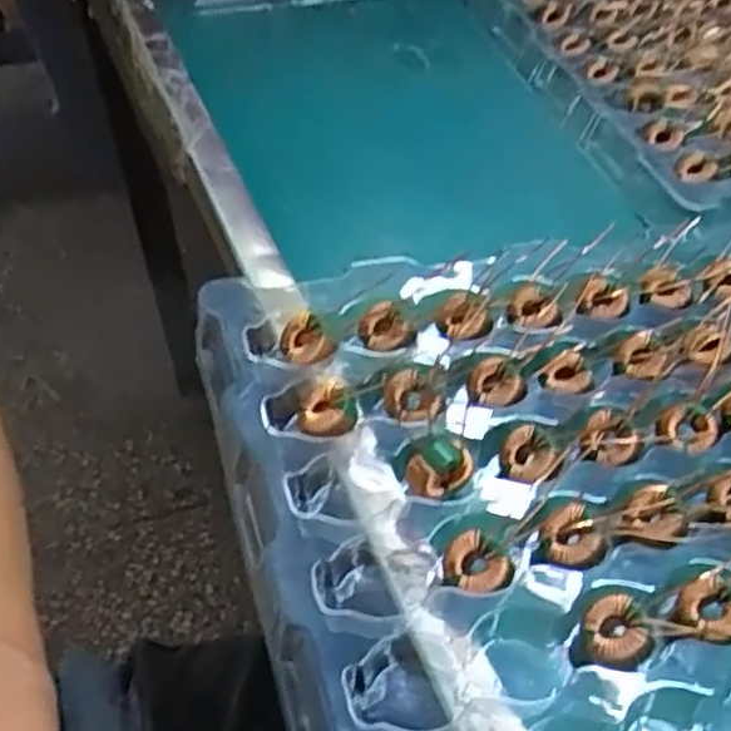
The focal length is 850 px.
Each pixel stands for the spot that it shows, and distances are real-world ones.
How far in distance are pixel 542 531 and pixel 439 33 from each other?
0.421 m

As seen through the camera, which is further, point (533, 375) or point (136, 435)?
point (136, 435)

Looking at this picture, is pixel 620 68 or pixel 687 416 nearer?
pixel 687 416

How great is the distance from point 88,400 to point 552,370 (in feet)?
3.778

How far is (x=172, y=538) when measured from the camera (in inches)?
45.54

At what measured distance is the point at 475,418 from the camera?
0.308m

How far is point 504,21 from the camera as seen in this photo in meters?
0.597

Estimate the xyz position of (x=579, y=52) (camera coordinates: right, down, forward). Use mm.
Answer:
(134, -189, 551)

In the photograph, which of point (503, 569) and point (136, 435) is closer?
point (503, 569)

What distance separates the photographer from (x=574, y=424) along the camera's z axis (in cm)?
30.1

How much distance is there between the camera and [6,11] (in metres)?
1.624

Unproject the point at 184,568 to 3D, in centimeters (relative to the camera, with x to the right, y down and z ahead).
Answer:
(-23.8, 27.4, 113.7)

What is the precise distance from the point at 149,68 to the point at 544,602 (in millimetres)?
400

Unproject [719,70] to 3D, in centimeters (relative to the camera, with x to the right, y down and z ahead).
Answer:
(21.4, -17.4, 52.6)

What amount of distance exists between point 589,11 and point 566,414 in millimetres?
395

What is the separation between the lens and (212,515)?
3.832ft

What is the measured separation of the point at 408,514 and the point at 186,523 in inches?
36.40

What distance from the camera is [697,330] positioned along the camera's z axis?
1.126 feet

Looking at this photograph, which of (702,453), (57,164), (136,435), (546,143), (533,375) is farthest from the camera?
(57,164)

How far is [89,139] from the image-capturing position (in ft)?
5.426

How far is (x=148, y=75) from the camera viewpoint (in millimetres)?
519

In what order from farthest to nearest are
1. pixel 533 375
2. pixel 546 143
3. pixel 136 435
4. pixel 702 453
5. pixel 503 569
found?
pixel 136 435 → pixel 546 143 → pixel 533 375 → pixel 702 453 → pixel 503 569

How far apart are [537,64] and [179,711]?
41.9cm
